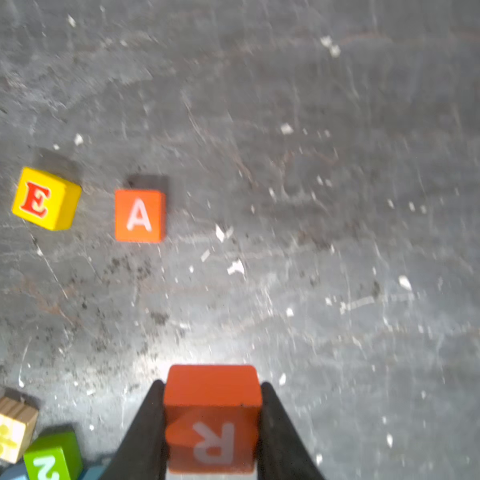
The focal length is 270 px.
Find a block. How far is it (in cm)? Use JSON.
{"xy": [213, 397], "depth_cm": 7.8}
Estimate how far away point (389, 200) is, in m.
0.17
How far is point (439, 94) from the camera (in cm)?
16.6
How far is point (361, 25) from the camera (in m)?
0.16
